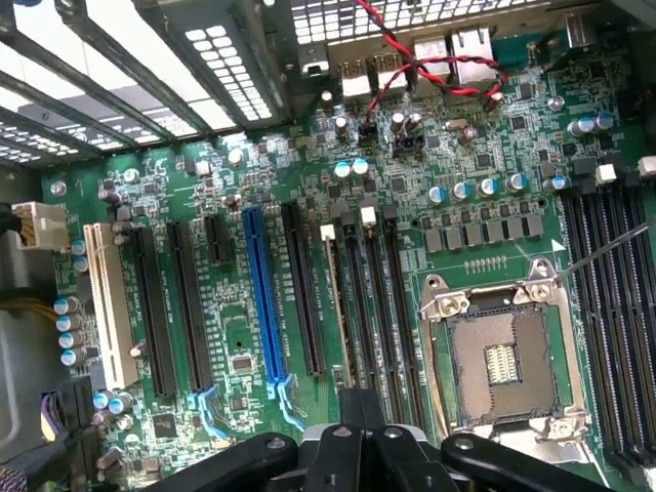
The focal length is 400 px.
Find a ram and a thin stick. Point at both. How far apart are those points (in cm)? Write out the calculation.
Ram: at (263, 298), depth ≈ 20.8 cm
Thin stick: at (338, 306), depth ≈ 20.1 cm
Difference in the image plane ≈ 3.8 cm
Depth difference = 20.8 - 20.1 = 0.7 cm
Total distance = √(difference in the image plane² + depth difference²) = √(3.8² + 0.7²) = 3.9 cm
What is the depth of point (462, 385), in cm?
20.9
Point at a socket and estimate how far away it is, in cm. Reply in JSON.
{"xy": [502, 358], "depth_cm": 21.0}
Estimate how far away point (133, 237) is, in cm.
21.0
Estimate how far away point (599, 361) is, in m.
0.204
